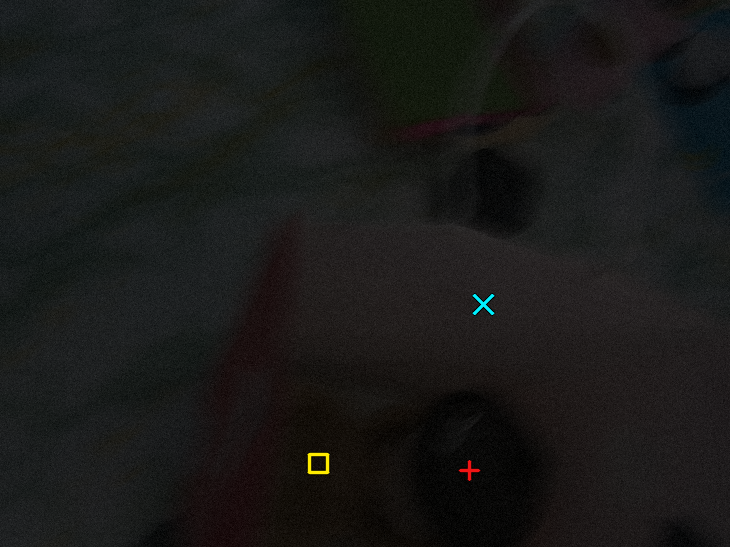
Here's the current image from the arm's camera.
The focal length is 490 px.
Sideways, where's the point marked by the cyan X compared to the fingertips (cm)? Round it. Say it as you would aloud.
Right by four centimetres

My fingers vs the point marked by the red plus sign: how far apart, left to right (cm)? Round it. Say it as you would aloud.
Right by three centimetres

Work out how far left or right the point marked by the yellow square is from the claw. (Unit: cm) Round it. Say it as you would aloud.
Left by seven centimetres

